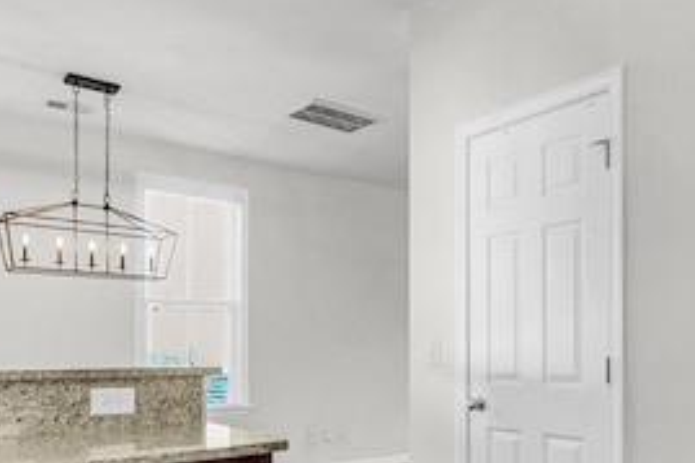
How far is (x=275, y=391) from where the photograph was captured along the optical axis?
6737 mm

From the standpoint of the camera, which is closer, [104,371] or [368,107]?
[104,371]

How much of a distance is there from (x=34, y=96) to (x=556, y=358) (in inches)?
162

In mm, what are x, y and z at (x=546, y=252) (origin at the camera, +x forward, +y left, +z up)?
(2868, -788, -85)

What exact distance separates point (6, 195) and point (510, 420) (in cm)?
431

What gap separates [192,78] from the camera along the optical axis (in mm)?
5022

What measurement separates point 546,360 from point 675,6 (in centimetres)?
131

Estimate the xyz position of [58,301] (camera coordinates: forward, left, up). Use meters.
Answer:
(5.89, 2.10, -0.57)

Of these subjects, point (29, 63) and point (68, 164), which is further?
point (68, 164)

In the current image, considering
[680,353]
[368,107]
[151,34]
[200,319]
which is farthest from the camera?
[200,319]

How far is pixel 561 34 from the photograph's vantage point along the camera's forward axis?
293cm

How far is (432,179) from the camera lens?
3.55 metres

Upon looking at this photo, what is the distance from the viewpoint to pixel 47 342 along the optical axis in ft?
19.1

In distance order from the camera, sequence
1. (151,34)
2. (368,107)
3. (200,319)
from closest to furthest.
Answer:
(151,34) < (368,107) < (200,319)

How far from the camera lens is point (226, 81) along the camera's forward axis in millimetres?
5031

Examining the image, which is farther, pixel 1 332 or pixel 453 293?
pixel 1 332

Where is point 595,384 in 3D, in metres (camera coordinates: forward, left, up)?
(2.58, -0.91, -0.56)

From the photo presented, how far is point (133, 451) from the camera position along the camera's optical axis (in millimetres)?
1968

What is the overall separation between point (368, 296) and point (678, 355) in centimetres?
527

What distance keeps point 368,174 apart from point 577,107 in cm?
456

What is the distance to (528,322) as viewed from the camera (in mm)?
2916

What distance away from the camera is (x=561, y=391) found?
2.71 meters

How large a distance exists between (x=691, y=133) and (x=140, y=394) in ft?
6.48
